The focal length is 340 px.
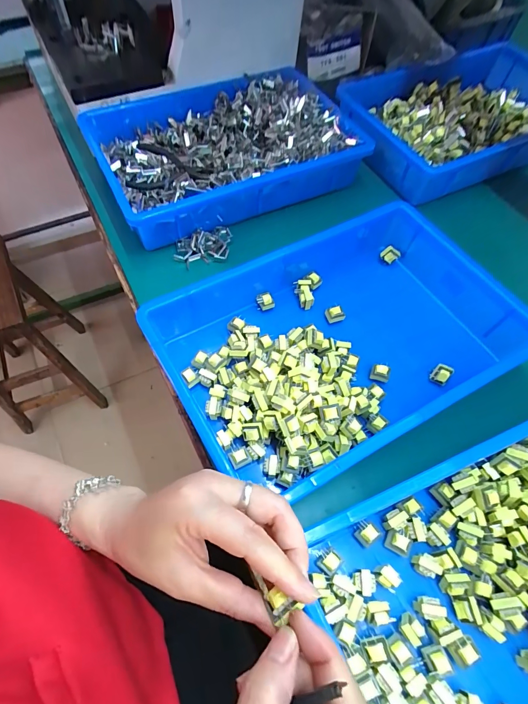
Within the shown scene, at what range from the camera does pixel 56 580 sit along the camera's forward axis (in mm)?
173

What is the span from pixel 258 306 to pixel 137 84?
0.397 m

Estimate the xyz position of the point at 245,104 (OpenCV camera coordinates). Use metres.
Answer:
(-0.034, -0.372, 0.582)

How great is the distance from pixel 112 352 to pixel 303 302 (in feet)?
3.394

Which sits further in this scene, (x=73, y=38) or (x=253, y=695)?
(x=73, y=38)

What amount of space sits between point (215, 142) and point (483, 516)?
23.85 inches

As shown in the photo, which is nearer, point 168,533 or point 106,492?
point 168,533

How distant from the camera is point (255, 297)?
0.432 metres

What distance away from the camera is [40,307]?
1035mm

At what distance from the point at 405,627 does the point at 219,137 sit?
66.2cm

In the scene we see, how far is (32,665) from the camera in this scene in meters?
0.136

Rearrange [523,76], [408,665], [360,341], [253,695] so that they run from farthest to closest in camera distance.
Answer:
[523,76]
[360,341]
[408,665]
[253,695]

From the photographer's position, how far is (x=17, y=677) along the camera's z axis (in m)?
0.128

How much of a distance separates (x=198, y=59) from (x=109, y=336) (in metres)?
0.923

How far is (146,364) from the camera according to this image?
1233 mm

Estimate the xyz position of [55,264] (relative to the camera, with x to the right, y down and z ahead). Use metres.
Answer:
(-0.922, -0.364, 1.477)

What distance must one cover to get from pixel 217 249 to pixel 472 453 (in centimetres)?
38.3

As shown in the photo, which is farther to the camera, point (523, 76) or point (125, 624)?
point (523, 76)

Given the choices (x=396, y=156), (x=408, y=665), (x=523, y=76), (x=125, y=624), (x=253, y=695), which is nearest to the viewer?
(x=253, y=695)

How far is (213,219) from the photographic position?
0.503 m

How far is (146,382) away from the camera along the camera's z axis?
46.37 inches

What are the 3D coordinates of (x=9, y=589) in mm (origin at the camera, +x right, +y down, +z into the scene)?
(-134, 125, 151)

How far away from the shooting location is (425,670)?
24.2 cm
